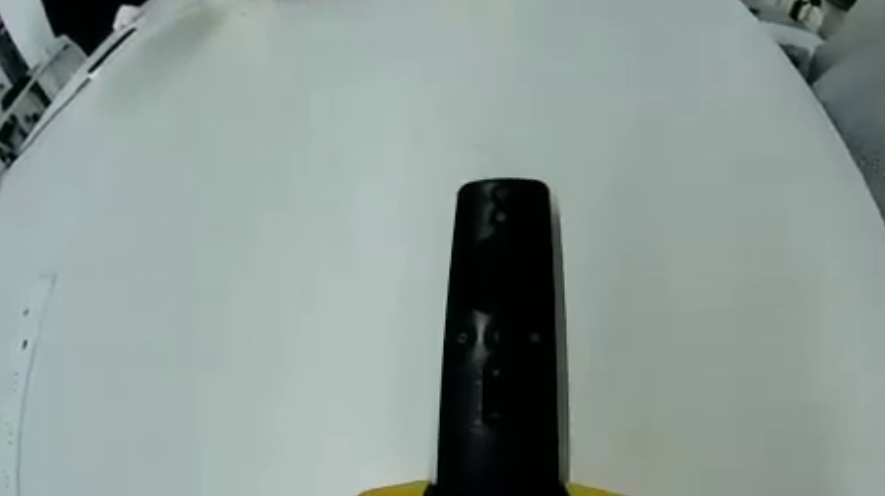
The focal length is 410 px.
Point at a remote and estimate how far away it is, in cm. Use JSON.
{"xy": [503, 383], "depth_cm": 11.7}
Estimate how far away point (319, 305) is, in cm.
15.4
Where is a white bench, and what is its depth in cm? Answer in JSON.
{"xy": [251, 207], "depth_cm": 17.9}
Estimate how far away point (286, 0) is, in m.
0.31
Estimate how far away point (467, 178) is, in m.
0.18
